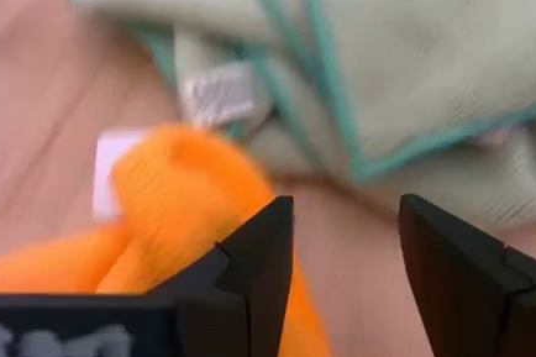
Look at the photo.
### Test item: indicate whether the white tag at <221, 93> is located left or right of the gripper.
Left

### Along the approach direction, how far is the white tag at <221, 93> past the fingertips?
2.4 in

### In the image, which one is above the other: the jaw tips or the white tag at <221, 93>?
The white tag at <221, 93>

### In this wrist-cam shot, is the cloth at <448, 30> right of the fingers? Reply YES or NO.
YES

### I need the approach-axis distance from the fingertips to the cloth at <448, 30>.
1.9 in

